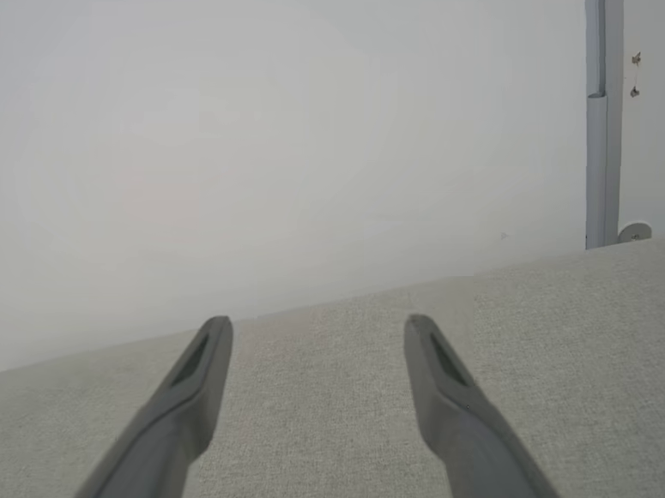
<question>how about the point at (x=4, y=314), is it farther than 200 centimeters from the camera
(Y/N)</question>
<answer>N</answer>
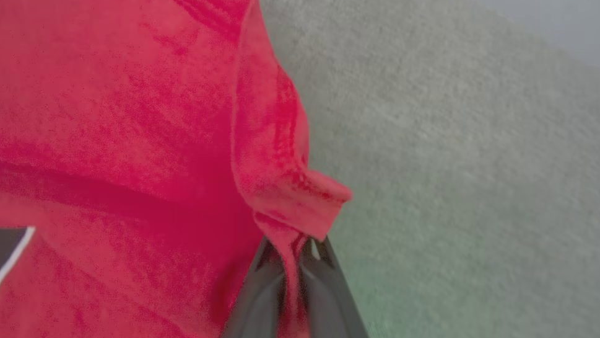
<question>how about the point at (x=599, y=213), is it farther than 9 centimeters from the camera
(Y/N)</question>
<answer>Y</answer>
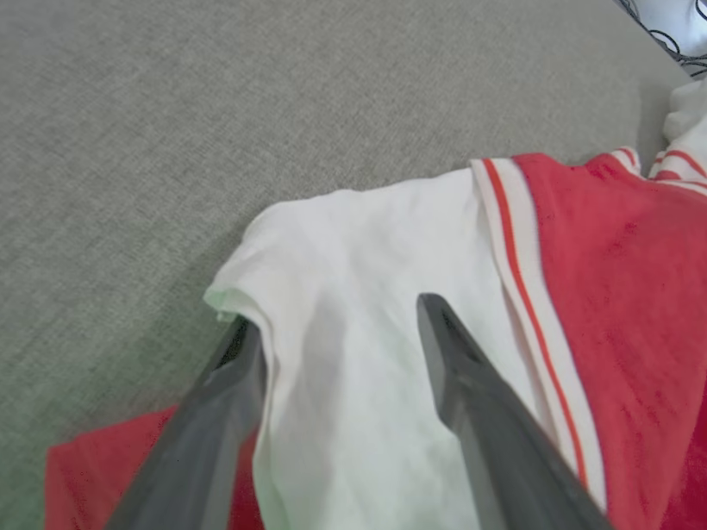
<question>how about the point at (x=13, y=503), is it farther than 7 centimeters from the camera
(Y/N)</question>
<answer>Y</answer>
